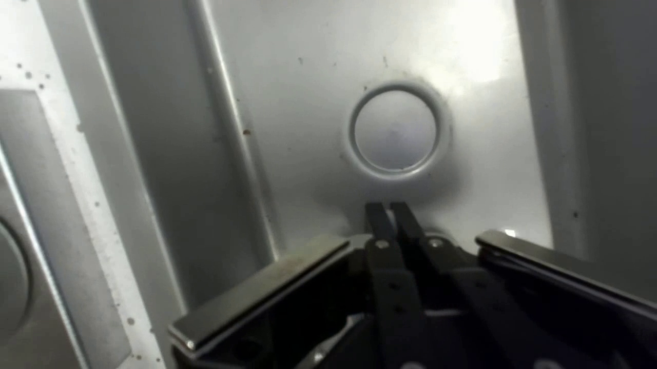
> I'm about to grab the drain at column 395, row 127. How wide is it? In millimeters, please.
38 mm.
